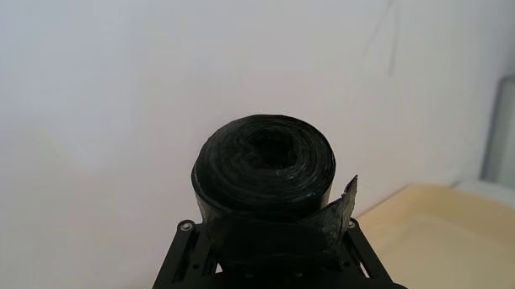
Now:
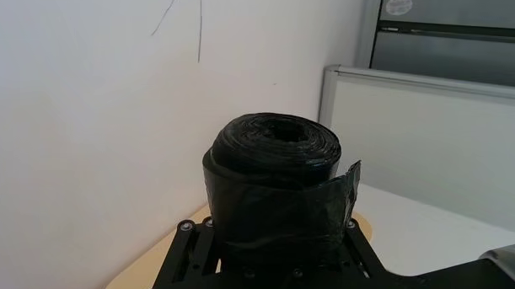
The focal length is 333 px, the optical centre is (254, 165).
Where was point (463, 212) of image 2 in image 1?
out of view
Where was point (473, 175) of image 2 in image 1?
out of view
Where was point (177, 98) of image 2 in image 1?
[364, 111]
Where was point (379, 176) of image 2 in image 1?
out of view
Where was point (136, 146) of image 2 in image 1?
[334, 149]
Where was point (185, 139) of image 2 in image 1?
[366, 145]
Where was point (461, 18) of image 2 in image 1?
out of view
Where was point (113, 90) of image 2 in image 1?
[325, 105]
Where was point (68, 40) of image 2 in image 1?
[305, 70]
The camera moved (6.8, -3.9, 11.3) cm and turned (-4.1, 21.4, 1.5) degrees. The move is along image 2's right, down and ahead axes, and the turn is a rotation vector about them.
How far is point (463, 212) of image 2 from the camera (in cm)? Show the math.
In image 1: out of view, so can't triangulate
Depth by eye ≈ 74.8 cm
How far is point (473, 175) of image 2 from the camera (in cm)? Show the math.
In image 1: out of view, so can't triangulate
Depth by eye ≈ 71.2 cm
